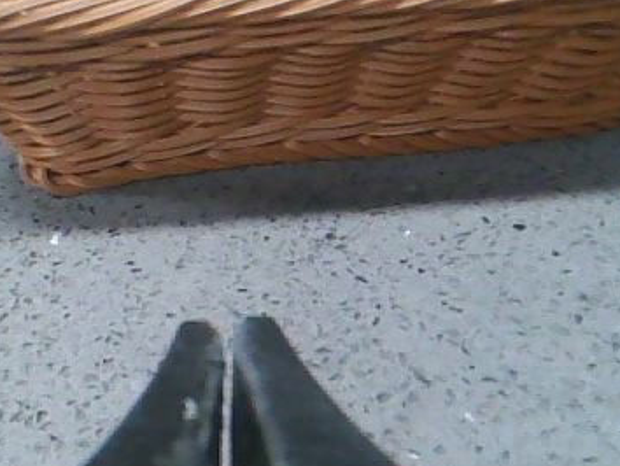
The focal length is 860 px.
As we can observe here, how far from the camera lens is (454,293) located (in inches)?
7.87

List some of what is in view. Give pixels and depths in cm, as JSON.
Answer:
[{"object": "brown basket", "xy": [324, 55], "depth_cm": 19.4}]

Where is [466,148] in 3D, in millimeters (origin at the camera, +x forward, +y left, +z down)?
(244, -43, -24)

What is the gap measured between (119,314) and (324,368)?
49 mm

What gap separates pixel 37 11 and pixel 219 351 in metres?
0.09

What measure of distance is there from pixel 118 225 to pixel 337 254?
0.188 ft

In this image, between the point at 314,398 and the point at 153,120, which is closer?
the point at 314,398

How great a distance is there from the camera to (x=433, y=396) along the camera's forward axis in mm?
177

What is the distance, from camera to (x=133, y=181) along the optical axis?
0.23 metres

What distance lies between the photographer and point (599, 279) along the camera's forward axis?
0.20 m

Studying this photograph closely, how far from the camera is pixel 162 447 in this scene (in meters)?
0.08

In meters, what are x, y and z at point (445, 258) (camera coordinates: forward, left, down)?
(0.210, -0.032, 0.006)

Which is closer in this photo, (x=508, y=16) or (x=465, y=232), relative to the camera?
(x=508, y=16)

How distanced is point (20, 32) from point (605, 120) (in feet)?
0.52

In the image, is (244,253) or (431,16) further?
(244,253)

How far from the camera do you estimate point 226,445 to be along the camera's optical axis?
0.404 feet

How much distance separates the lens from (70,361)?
0.603 ft

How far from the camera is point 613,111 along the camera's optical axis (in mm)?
238
